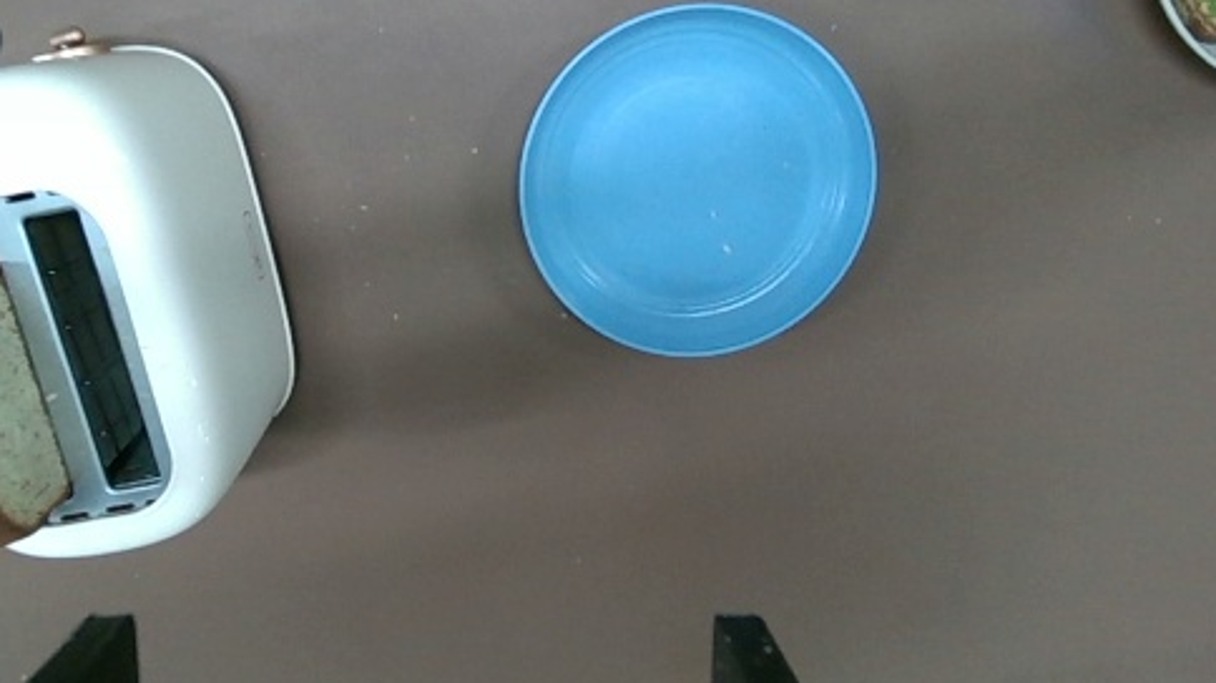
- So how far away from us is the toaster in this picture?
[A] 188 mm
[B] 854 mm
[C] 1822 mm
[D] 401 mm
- D
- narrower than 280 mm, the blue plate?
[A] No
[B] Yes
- B
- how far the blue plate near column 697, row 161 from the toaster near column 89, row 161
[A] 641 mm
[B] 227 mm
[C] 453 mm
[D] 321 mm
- D
